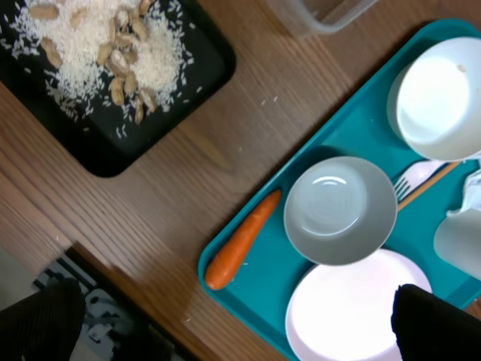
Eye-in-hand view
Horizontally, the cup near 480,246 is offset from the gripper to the right.
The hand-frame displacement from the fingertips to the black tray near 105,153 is 146 mm left, 57 mm down and 261 mm forward.
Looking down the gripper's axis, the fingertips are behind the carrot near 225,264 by 217 mm.
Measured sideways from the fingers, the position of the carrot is 15 mm left.
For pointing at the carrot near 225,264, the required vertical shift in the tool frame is down.
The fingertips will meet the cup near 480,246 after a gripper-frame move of 258 mm right, 141 mm down and 209 mm forward.
